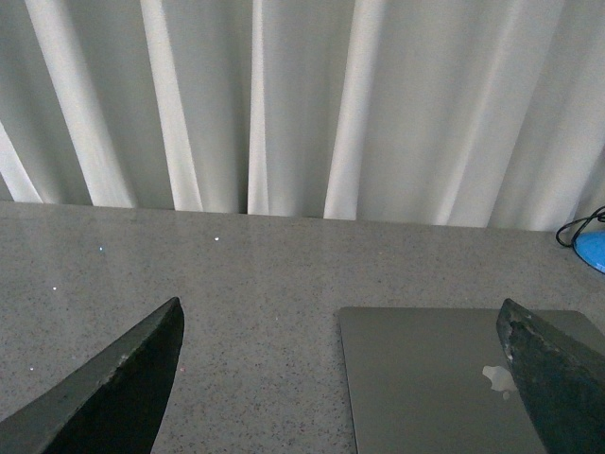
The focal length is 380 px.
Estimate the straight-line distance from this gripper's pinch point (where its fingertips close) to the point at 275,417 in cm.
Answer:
28.7

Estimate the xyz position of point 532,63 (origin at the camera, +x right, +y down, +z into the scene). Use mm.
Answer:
(312, -228, 506)

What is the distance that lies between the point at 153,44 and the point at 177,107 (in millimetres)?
82

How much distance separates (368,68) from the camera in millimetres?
496

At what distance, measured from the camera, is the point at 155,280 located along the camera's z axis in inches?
19.64

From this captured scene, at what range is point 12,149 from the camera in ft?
1.96

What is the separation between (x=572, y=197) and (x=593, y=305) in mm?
203

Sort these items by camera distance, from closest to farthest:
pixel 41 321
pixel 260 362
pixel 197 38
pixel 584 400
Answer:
pixel 584 400, pixel 260 362, pixel 41 321, pixel 197 38

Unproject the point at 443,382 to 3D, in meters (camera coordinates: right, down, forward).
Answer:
(0.141, 0.150, 0.375)

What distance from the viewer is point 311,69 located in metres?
0.55

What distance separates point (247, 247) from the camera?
0.57 m

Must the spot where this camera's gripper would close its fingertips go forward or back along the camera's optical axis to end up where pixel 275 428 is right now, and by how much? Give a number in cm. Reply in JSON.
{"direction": "forward", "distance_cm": 23.4}

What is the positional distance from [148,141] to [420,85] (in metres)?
0.44

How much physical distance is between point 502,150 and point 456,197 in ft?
0.32

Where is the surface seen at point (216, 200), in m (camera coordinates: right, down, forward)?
(-0.146, -0.053, 0.639)

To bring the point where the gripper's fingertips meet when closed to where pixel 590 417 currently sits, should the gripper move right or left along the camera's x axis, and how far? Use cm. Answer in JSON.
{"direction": "right", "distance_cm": 4.6}

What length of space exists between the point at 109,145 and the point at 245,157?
213 millimetres

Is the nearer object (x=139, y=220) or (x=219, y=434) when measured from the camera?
(x=219, y=434)

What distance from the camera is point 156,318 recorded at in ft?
0.28

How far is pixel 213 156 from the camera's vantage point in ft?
1.94

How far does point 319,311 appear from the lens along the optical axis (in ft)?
1.52

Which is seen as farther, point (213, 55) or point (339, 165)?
point (339, 165)

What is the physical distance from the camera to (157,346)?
0.08 meters

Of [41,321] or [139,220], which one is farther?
[139,220]

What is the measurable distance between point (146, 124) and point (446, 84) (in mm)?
467

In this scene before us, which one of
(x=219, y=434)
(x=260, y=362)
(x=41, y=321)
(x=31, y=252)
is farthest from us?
(x=31, y=252)

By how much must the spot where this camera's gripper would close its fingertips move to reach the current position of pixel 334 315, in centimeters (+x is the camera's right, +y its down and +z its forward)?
(3.0, 7.9, 35.6)
